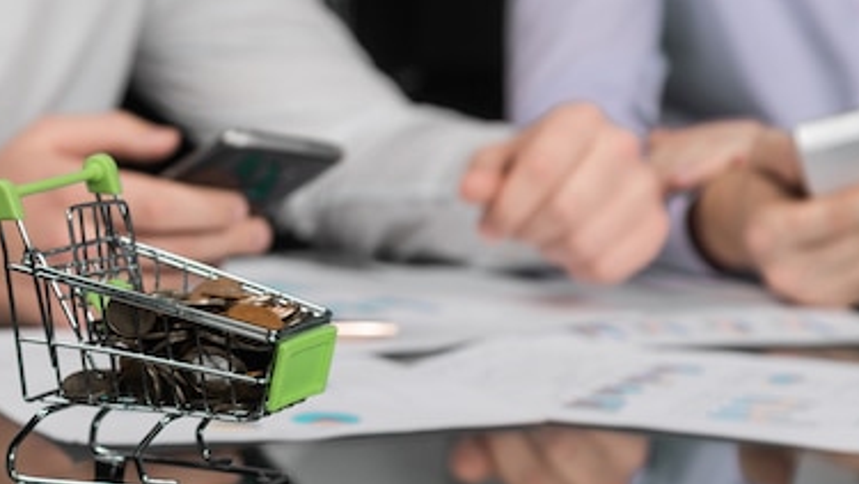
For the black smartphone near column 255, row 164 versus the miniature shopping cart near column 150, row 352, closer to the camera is the miniature shopping cart.
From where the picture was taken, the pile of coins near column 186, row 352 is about 85.3 centimetres away.
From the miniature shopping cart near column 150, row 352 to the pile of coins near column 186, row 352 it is 1.1 centimetres.
